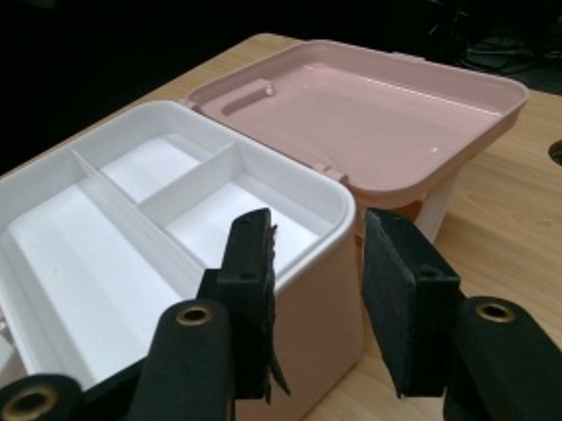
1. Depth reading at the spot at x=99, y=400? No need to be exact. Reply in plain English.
0.06 m, roughly.
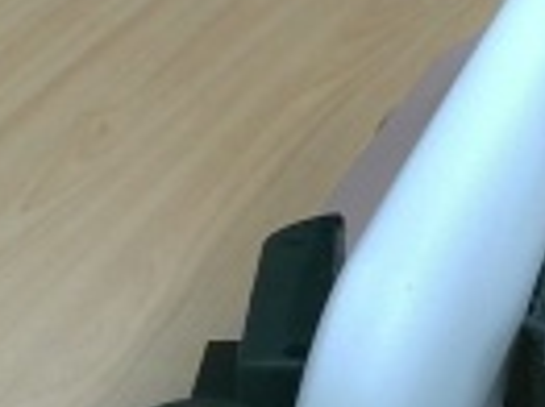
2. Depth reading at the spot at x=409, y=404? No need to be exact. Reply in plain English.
0.08 m, roughly.
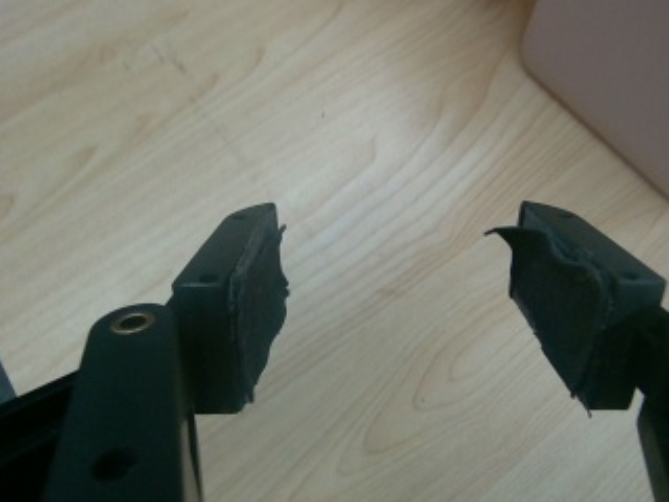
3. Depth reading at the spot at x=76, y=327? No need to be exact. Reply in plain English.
0.24 m, roughly.
